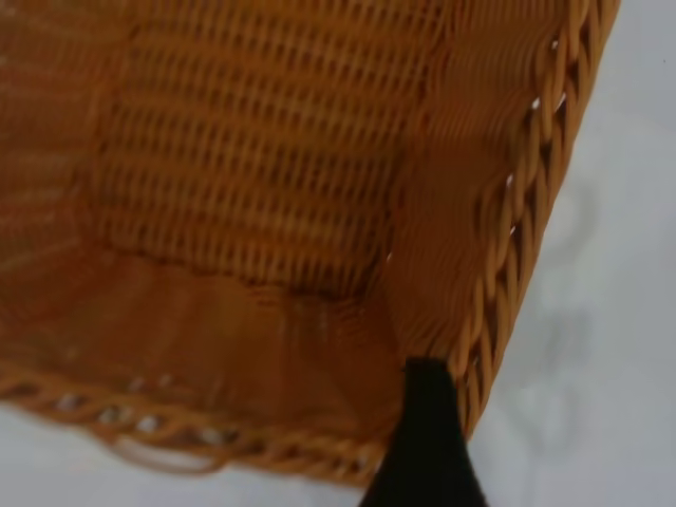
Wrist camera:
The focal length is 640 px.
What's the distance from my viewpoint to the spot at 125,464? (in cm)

Somewhere near 30.3cm.

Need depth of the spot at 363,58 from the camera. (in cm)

Looks like 26.2cm.

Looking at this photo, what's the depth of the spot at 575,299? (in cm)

It's about 30.0cm away.

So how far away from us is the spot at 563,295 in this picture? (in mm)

Around 299mm.

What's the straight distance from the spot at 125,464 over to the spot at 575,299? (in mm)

Approximately 222mm.

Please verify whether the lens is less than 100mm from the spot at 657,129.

no

